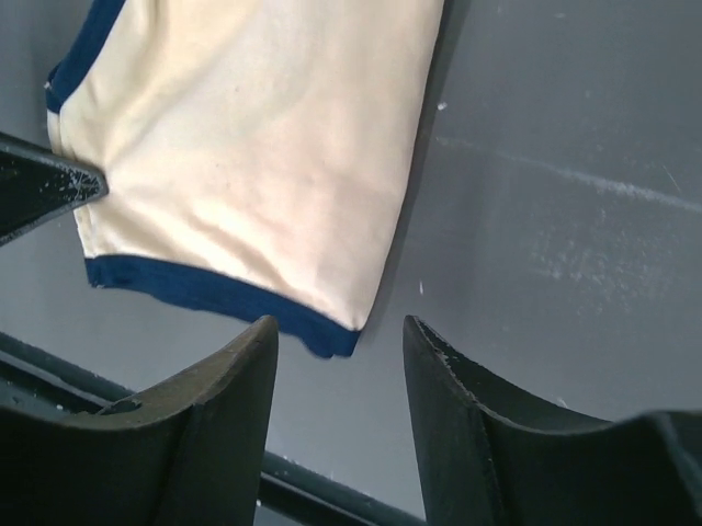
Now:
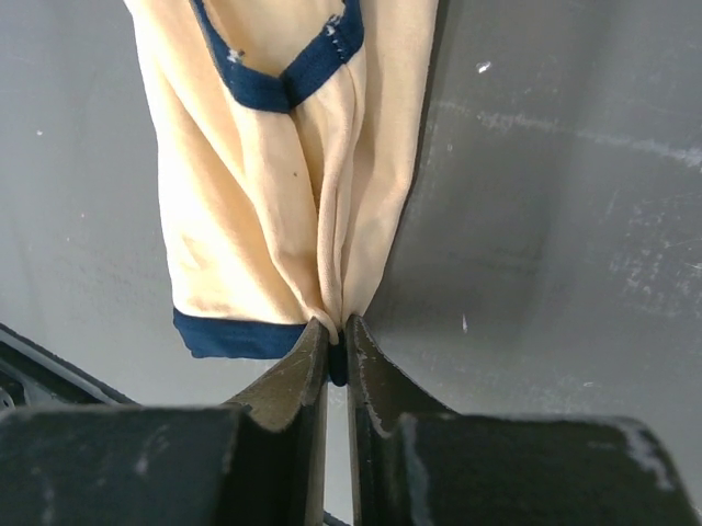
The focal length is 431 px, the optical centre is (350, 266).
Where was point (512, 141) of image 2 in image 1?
[459, 157]
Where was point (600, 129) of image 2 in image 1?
[514, 152]
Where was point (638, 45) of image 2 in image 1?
[535, 102]
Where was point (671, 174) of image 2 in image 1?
[555, 183]
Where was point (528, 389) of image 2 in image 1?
[465, 336]
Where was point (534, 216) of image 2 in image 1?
[472, 208]
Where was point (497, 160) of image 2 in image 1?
[448, 169]
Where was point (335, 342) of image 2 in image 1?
moved
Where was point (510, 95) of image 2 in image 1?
[458, 126]
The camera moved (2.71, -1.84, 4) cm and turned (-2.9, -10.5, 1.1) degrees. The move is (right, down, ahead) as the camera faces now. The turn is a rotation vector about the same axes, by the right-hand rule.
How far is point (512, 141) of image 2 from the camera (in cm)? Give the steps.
Same point in image 1: (459, 157)
Lens distortion: small
Corrected for the turn = (459, 157) rotated by (2.9, 10.5, -1.1) degrees = (548, 122)
Disparity in x = 548 - 512 = 36 px
Pixels from centre = 548 - 350 = 198 px
Depth = (focal length * move right - pixels from centre * move ahead) / disparity = (431 * 2.71 - 198 * 4) / 36 = (1168.01 - 792) / 36 = 376.01 / 36 = 10.4 cm
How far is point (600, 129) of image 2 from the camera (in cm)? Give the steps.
Same point in image 1: (514, 152)
Lens distortion: small
Corrected for the turn = (514, 152) rotated by (2.9, 10.5, -1.1) degrees = (613, 112)
Disparity in y = 112 - 129 = -17 px
Pixels from centre = 112 - 266 = -154 px
Depth = (focal length * move down - pixels from centre * move ahead) / disparity = (431 * (-1.84) - (-154) * 4) / (-17) = (-793.04 - (-616)) / (-17) = -177.04 / (-17) = 10.4 cm
